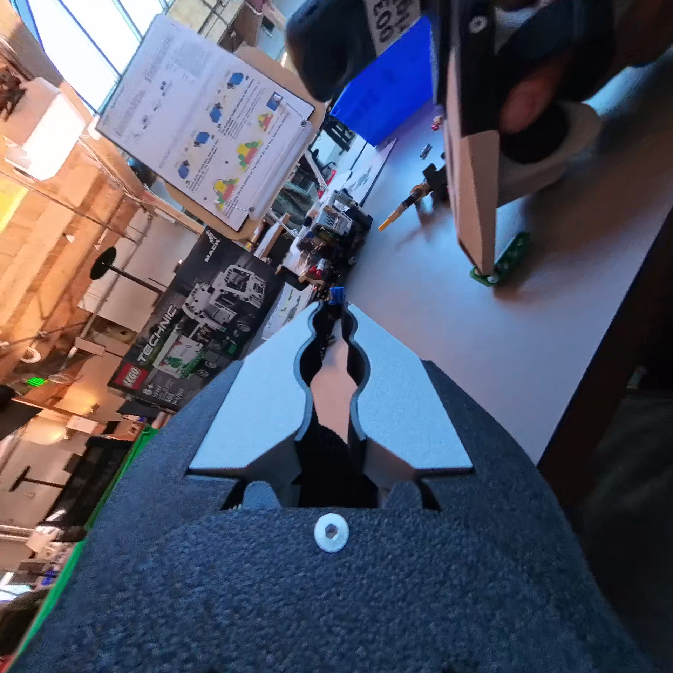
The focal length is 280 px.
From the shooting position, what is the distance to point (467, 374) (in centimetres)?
14.4

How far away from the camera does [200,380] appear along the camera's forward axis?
568mm

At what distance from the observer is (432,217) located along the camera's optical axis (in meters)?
0.250

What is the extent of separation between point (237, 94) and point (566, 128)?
2.195 ft

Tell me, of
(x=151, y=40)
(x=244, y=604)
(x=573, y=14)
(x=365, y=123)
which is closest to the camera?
(x=244, y=604)

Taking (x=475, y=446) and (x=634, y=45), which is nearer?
(x=475, y=446)

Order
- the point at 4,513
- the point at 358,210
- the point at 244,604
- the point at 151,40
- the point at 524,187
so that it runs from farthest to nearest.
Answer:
the point at 4,513 > the point at 151,40 > the point at 358,210 > the point at 524,187 > the point at 244,604

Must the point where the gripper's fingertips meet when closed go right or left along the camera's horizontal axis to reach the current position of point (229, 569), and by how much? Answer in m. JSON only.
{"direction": "left", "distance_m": 0.017}

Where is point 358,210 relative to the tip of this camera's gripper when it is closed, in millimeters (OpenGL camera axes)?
(27, 142, -199)

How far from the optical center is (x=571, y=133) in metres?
0.125

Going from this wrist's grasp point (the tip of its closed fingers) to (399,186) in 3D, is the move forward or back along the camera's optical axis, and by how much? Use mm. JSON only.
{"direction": "forward", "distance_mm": 197}

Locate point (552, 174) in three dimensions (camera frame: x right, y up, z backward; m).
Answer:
(0.116, 0.086, -0.151)

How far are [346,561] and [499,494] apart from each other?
3.5cm

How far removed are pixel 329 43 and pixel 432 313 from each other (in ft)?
0.549

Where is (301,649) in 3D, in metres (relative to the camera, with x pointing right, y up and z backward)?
(-0.005, -0.042, -0.038)

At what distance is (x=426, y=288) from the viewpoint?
205mm

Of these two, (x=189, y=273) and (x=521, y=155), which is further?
(x=189, y=273)

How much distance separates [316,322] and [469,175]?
99 mm

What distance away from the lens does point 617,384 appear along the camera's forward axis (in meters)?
0.102

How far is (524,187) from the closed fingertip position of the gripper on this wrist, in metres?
0.121

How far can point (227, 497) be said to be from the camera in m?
0.058

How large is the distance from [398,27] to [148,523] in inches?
10.20

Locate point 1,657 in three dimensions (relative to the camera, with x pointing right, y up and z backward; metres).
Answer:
(-3.647, -3.487, -3.072)

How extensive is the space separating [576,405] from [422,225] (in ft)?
0.654

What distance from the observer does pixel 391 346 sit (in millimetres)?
104

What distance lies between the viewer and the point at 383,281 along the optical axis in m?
0.264

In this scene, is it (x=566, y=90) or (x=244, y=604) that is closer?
(x=244, y=604)
